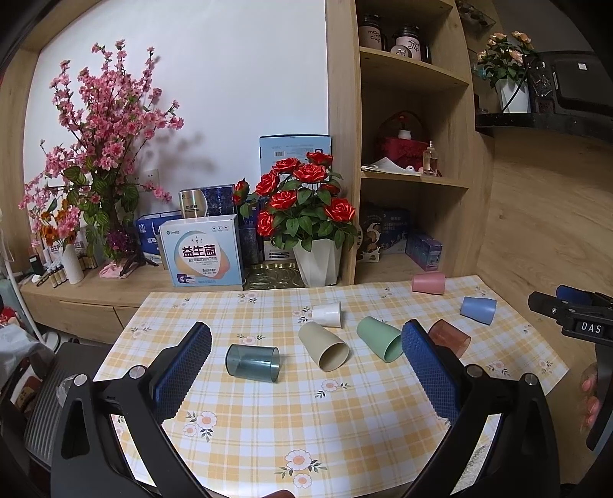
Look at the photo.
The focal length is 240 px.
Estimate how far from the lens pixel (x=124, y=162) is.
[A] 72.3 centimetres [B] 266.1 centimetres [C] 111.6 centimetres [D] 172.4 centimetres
A
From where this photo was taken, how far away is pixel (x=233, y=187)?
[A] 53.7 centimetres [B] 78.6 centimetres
B
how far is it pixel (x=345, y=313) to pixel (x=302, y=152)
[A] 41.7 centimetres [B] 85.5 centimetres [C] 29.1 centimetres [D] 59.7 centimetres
D
